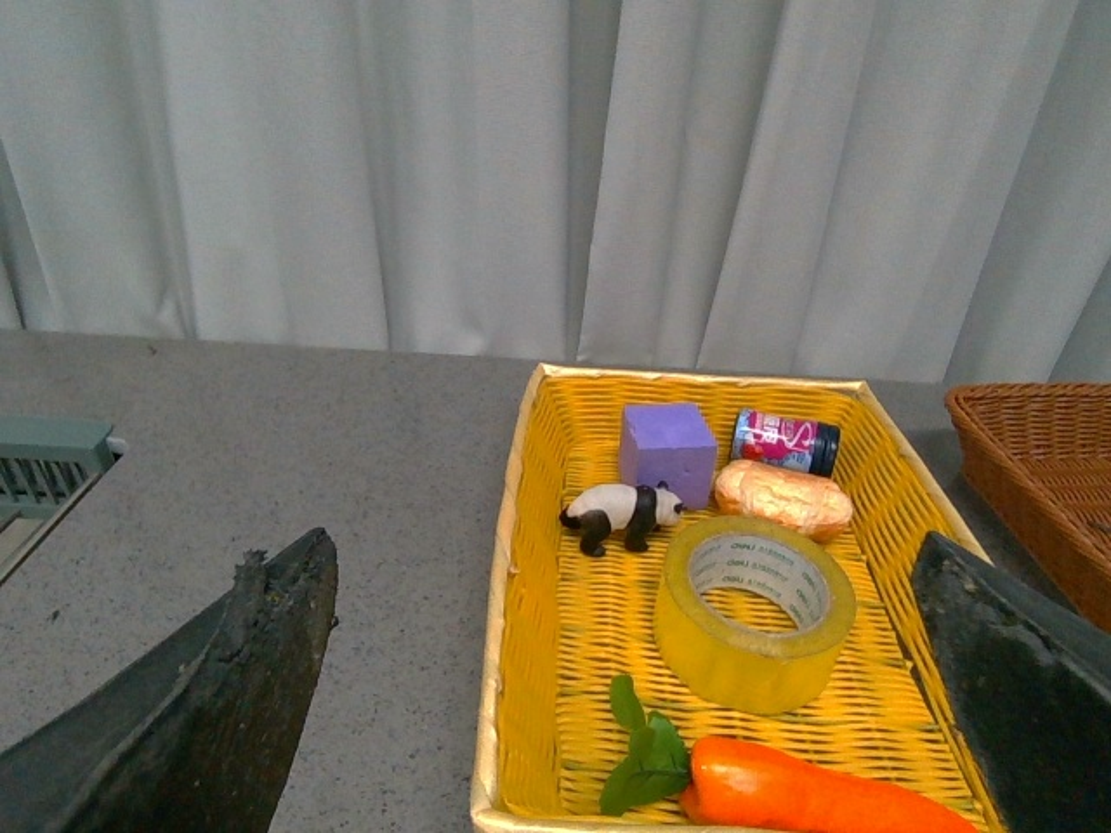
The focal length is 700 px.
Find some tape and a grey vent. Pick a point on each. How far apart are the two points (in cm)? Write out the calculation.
Tape: pixel (747, 653), depth ≈ 36.2 cm
Grey vent: pixel (44, 471), depth ≈ 57.9 cm
Offset in the image plane ≈ 53.8 cm
Depth offset = 57.9 − 36.2 = 21.7 cm
Total distance = √(offset in the image plane² + depth offset²) = √(53.8² + 21.7²) = 58.0 cm
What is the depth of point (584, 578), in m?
0.47
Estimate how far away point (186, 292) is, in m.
0.71
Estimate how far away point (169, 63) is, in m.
0.58
